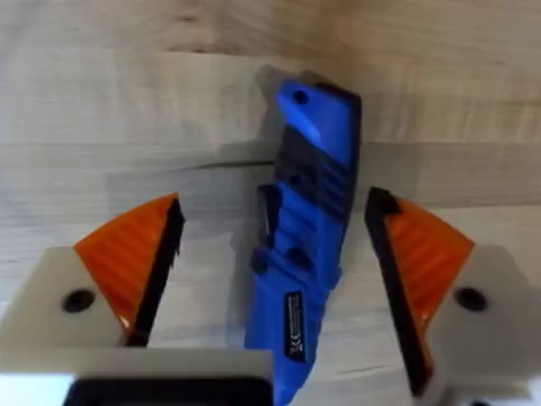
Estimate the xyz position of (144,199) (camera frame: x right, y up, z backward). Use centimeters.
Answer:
(-7.1, 0.2, -23.1)

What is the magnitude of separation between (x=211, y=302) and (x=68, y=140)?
5.18 inches

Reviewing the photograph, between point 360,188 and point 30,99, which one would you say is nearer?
point 30,99

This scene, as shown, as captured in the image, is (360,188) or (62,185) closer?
(62,185)

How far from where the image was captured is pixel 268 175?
24.4cm

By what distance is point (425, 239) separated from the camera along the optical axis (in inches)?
5.09

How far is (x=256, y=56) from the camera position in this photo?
8.47 inches

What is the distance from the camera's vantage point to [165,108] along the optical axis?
8.44 inches

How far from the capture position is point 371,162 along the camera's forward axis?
257mm

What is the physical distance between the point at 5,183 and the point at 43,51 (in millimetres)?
70

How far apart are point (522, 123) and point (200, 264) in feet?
0.749

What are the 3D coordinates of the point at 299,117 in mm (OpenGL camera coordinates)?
(14, 42, -203)

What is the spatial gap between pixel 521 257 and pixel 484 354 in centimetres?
27.6

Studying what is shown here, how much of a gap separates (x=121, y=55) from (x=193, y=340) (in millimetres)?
184

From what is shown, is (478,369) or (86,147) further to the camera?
(86,147)

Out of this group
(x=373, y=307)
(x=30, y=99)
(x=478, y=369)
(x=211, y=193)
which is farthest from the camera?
(x=373, y=307)

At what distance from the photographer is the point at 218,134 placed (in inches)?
8.92

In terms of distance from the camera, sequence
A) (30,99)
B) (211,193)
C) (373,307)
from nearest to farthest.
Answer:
(30,99), (211,193), (373,307)

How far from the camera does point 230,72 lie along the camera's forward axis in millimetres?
215

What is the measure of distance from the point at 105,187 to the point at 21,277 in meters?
0.072

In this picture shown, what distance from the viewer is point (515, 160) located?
0.283 m

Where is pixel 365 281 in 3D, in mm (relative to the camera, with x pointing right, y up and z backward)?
(67, -56, -294)

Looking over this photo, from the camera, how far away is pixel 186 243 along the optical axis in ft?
0.815
